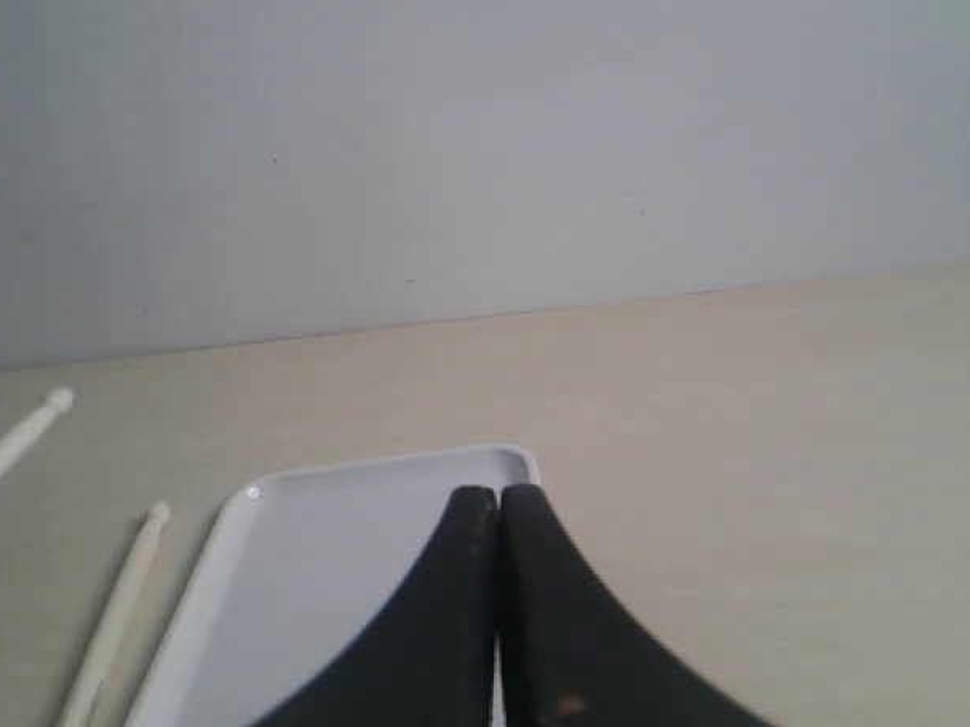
end effector tip to the drumstick at (112, 631) distance ... 14.5 inches
fingertip offset to the tray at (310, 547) ... left by 4.0 inches, down by 7.9 inches and forward by 10.8 inches
